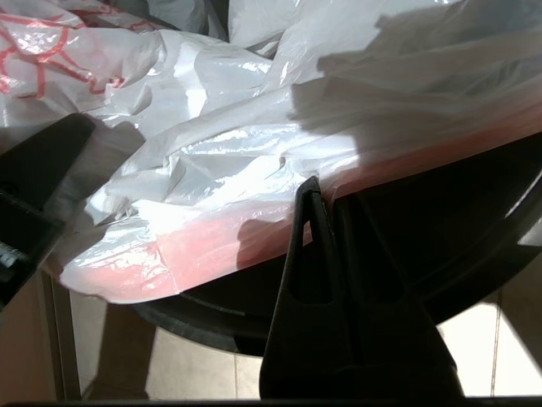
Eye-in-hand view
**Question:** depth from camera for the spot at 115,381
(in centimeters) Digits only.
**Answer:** 57.7

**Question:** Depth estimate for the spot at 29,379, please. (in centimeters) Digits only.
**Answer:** 56.3

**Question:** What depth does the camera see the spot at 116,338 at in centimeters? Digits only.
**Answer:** 56.4

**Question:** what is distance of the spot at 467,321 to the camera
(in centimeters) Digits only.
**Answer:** 35.6

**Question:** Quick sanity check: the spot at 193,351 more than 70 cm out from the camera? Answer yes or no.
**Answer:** No.

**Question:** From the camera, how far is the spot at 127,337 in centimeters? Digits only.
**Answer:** 55.2

